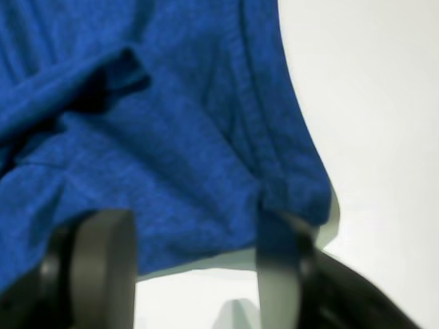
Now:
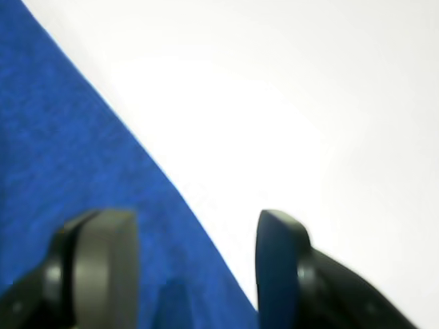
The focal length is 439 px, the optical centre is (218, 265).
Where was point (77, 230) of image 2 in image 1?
on the gripper
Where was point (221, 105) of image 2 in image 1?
out of view
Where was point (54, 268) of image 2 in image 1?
on the gripper
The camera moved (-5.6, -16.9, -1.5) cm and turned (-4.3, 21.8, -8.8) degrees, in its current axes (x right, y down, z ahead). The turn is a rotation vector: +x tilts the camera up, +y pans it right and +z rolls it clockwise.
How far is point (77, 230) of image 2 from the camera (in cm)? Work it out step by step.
Same point in image 1: it moves with the camera, so can't triangulate
Estimated depth ≈ 9.0 cm
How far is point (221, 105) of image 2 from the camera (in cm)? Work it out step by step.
Same point in image 1: out of view, so can't triangulate
Estimated depth ≈ 19.7 cm
